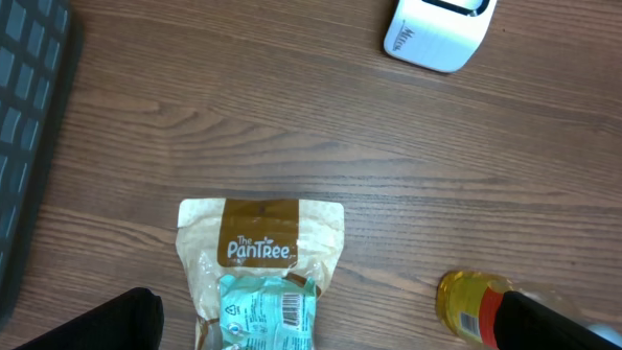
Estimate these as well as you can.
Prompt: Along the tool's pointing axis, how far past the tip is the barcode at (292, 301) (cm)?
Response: About 13.2 cm.

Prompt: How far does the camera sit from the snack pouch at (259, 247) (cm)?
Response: About 29.6 cm.

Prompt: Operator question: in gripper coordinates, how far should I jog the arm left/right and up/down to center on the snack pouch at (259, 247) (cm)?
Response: 5.4 cm left; 10.4 cm down.

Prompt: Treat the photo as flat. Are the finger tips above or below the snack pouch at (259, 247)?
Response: Below.

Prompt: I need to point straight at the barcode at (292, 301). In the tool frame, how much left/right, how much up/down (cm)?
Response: 2.3 cm left; 12.7 cm down.

